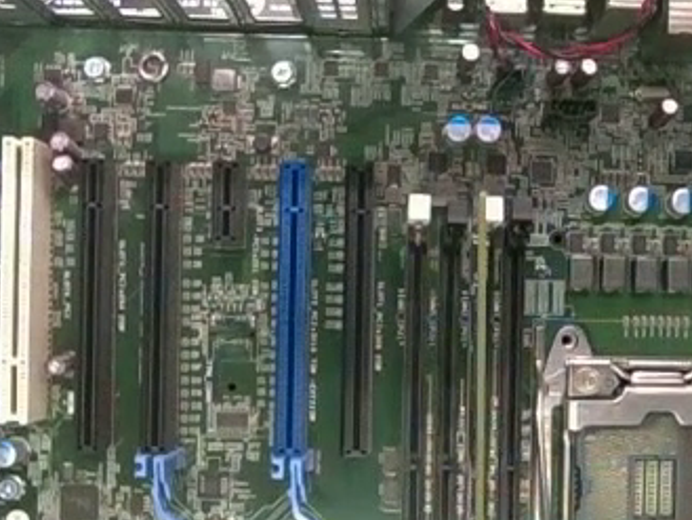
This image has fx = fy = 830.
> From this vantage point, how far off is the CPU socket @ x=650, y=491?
0.253 m.
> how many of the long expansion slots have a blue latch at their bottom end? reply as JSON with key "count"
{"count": 2}
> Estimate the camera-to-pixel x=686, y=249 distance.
0.259 m.
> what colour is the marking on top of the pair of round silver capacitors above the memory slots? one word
Blue
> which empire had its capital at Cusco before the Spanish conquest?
The Inca Empire
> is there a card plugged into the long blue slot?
No, the blue slot is empty.
